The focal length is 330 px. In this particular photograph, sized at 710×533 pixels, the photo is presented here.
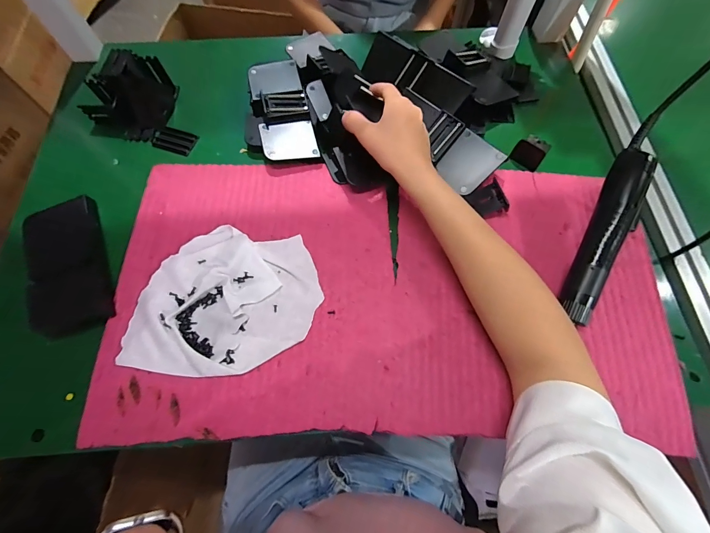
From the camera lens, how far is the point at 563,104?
0.496 meters

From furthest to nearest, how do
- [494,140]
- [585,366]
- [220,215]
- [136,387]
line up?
[494,140] > [220,215] > [136,387] > [585,366]

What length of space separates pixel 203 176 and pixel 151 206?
0.074 meters

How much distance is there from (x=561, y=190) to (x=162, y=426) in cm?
53.5

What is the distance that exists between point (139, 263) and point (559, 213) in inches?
20.20

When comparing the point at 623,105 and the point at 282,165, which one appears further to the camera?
the point at 623,105

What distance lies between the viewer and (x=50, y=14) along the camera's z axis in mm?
448

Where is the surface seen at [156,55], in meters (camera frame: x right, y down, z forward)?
(-0.275, -0.292, 0.454)

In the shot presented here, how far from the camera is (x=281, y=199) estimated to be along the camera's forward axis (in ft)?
1.384

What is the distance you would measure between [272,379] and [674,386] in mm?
413

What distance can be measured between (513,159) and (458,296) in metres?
0.218

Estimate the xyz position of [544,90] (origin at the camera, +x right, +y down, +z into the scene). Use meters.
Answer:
(0.291, -0.270, 0.504)

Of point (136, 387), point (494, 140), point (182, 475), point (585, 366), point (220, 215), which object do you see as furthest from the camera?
point (182, 475)

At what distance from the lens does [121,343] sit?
0.348 meters

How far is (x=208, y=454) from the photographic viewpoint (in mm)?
812

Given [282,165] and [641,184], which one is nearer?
[641,184]

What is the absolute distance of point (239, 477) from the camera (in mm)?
525

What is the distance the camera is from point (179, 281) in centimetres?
37.2

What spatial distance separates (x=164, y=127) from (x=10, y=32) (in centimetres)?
133.6

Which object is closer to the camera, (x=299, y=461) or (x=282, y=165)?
(x=282, y=165)

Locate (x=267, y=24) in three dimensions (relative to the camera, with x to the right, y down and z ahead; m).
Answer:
(-0.354, -0.985, 1.335)

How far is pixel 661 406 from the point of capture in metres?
0.331

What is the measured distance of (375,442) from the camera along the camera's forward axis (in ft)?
1.615
